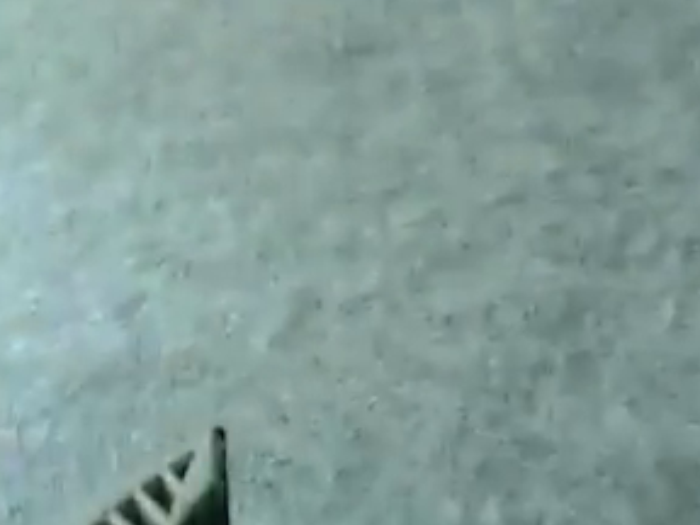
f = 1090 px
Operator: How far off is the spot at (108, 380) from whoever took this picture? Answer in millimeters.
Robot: ~299 mm
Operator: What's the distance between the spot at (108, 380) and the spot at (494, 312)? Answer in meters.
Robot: ~0.108 m
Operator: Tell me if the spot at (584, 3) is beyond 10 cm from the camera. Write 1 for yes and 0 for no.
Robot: 1
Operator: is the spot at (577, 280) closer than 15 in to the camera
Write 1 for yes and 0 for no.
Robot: 1
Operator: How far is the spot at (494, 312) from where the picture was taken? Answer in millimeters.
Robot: ~266 mm
